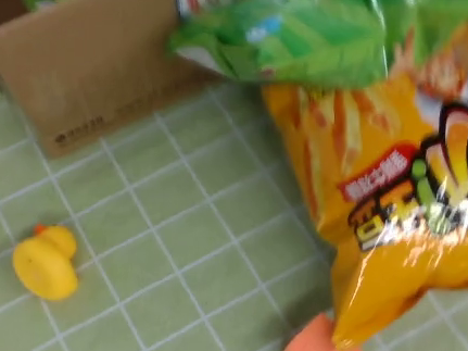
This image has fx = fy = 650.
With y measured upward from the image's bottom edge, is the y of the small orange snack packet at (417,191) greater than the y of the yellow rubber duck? yes
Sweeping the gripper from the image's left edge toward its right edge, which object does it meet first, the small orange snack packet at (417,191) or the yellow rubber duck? the yellow rubber duck
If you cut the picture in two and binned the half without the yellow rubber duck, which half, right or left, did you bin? right
